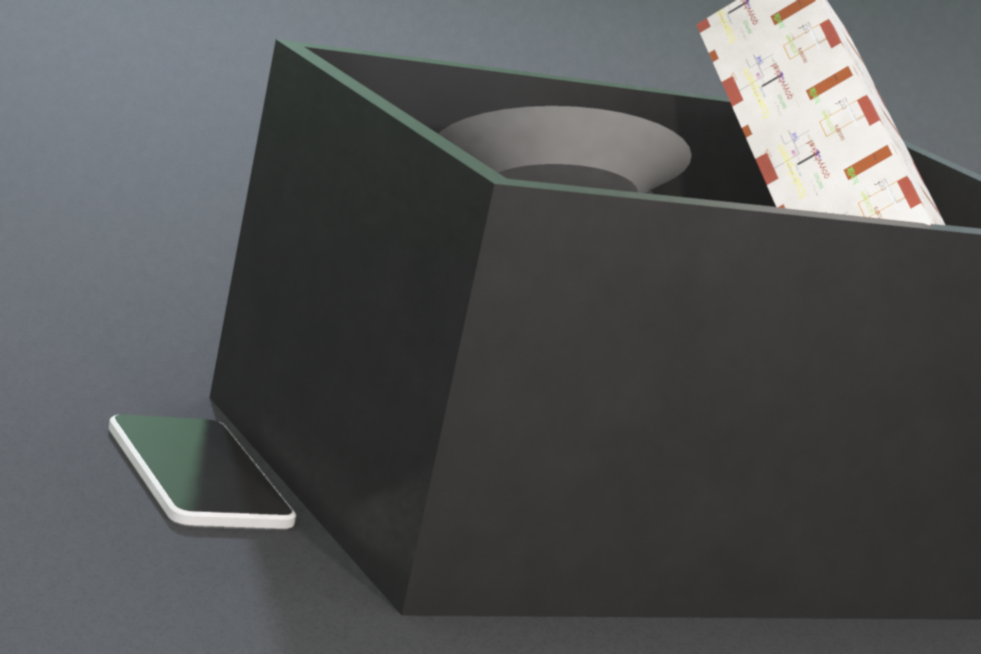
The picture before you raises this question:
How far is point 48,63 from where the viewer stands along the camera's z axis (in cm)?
223.3

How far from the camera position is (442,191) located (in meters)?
1.113

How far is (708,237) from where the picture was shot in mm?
1125

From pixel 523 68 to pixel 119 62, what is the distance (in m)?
0.648

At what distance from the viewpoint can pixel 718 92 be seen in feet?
9.698

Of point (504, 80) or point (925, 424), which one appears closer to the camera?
point (925, 424)

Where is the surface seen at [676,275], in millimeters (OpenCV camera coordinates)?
(91, -25, 1125)

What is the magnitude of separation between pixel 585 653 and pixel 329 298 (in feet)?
0.791

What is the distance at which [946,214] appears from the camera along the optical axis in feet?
4.541

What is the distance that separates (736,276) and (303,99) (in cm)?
28.3

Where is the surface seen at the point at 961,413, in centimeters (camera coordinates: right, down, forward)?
(25.2, 4.7, 123.2)

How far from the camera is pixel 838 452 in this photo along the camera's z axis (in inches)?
47.44

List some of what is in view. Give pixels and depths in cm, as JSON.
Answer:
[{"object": "phone", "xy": [201, 473], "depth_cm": 122.9}]

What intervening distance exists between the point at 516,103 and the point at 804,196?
8.62 inches

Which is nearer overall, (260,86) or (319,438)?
(319,438)

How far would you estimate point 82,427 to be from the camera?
128.3 centimetres

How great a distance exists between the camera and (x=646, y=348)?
1.132m

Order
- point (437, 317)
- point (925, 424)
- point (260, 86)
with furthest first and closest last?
point (260, 86), point (925, 424), point (437, 317)
